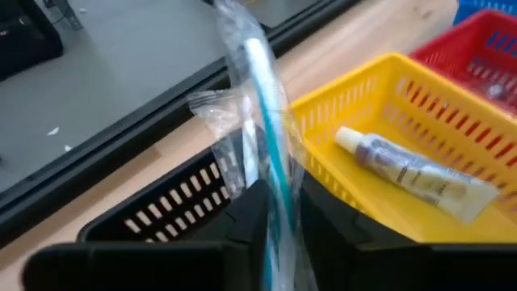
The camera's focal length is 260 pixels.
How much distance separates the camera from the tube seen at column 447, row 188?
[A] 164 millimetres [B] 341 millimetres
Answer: A
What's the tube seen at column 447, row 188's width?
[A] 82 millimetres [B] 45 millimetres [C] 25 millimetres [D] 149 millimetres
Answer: C
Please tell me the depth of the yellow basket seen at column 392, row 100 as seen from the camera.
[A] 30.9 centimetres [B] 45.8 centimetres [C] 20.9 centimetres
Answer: C
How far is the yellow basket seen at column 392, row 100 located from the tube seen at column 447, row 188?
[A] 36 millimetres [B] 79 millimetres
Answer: B
